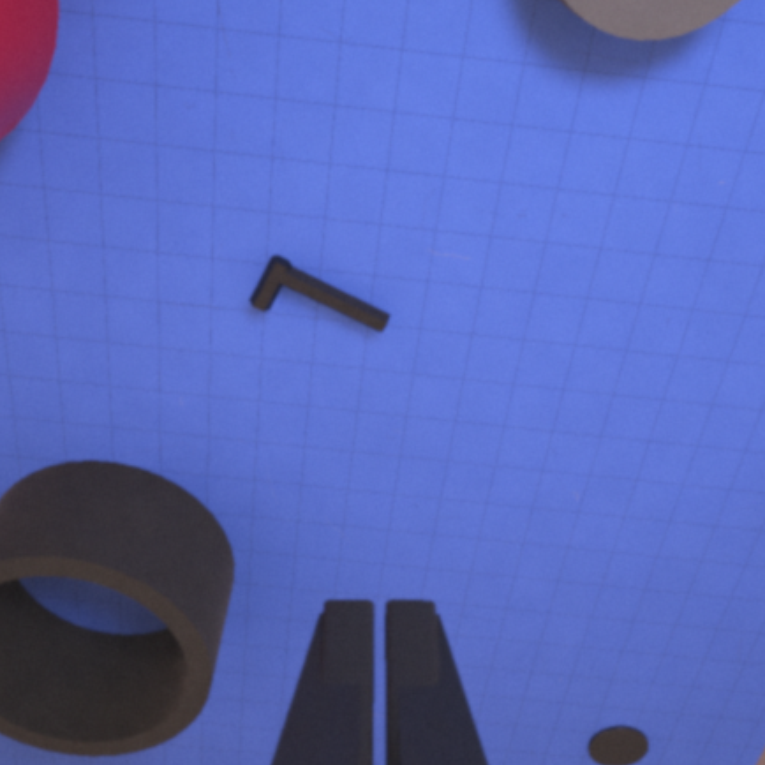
Report fingertip-to-roll of tape at (62, 660) range.
1. 26.7 centimetres
2. 17.3 centimetres
1
Measured only along the gripper's pointing direction, how far away from the fingertips is the hex key at (316, 291)?
1. 10.1 centimetres
2. 45.2 centimetres
3. 27.4 centimetres
4. 16.6 centimetres
4
Is my end effector aligned on the surface at (291, 131) inside 1 centimetre?
1. No
2. Yes
1
In camera terms, does the TCP go up or down to point at the coin at (617, 746)?
1. down
2. up
1
Quick check: fingertips to the coin at (617, 746), along the approach axis, how far?
1. 17.4 centimetres
2. 25.5 centimetres
1
